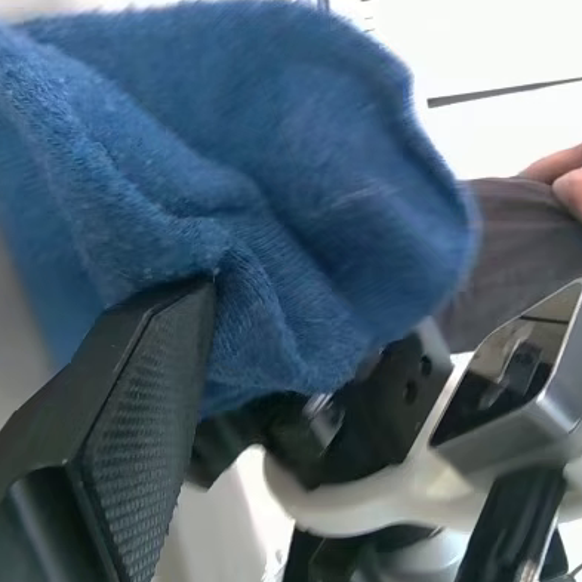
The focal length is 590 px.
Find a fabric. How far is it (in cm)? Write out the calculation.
Pixel: (239, 141)
Edges: (12, 254), (410, 85)
Size in pixels = √((410 - 12)² + (254 - 85)²) = 432 px
Real size ≈ 8.1 cm
Depth = focal length · real size / size in pixels = 590 · 8.1 / 432 = 11.1 cm
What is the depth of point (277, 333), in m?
0.098
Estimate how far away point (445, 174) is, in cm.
11.8
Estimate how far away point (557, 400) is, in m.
0.113
